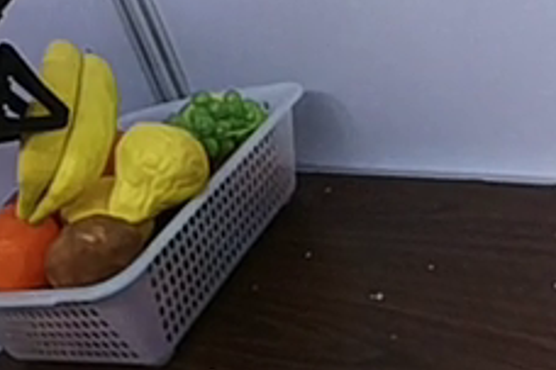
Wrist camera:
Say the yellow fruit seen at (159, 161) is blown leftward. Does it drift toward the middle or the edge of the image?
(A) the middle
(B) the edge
(B)
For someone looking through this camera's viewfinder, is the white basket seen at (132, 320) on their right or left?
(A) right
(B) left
(B)
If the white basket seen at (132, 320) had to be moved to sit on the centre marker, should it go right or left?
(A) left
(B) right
(B)
